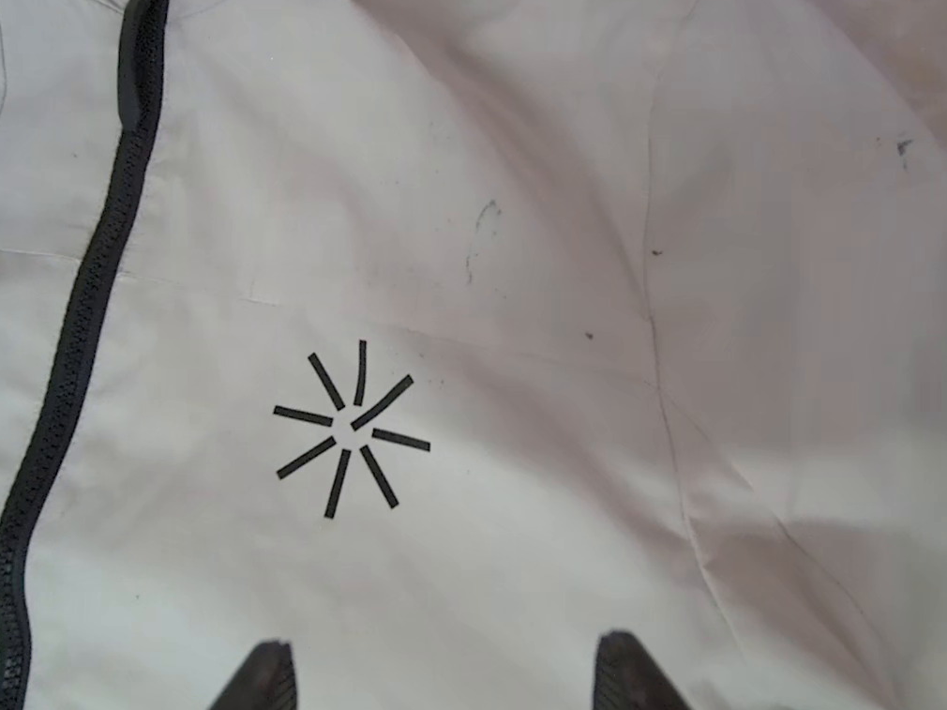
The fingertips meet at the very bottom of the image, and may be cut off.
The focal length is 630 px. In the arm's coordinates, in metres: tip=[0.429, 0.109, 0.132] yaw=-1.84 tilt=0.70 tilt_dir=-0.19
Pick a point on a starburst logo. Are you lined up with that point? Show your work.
Starburst logo: at (340, 440)
Spot straight below the gripper: (461, 596)
Gap right in the image ≈ -0.037 m
Gap up in the image ≈ 0.044 m
Image right, in the arm's axes = (cos(yaw), sin(yaw)) = (cos(-1.84), sin(-1.84)) = (-0.266, -0.964)
Image up, in the arm's axes = (-sin(yaw), cos(yaw)) = (0.964, -0.266)
Move = gap right × image right + gap up × image up = -0.037 × (-0.266, -0.964) + 0.044 × (0.964, -0.266) = (0.052, 0.024) m
Target = tip + move = (0.429, 0.109) + (0.052, 0.024) = (0.481, 0.133) m
Distance to move = √(0.052² + 0.024²) = 0.057 m
Lined up (within 0.02 m)? 0.057 ≥ 0.02, so no
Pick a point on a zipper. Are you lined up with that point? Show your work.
Zipper: at (146, 13)
Spot straight below the gripper: (461, 596)
Gap right in the image ≈ -0.119 m
Gap up in the image ≈ 0.193 m
Image right, in the arm's axes = (cos(yaw), sin(yaw)) = (cos(-1.84), sin(-1.84)) = (-0.266, -0.964)
Image up, in the arm's axes = (-sin(yaw), cos(yaw)) = (0.964, -0.266)
Move = gap right × image right + gap up × image up = -0.119 × (-0.266, -0.964) + 0.193 × (0.964, -0.266) = (0.218, 0.063) m
Target = tip + move = (0.429, 0.109) + (0.218, 0.063) = (0.647, 0.172) m
Distance to move = √(0.218² + 0.063²) = 0.227 m
Lined up (within 0.02 m)? 0.227 ≥ 0.02, so no
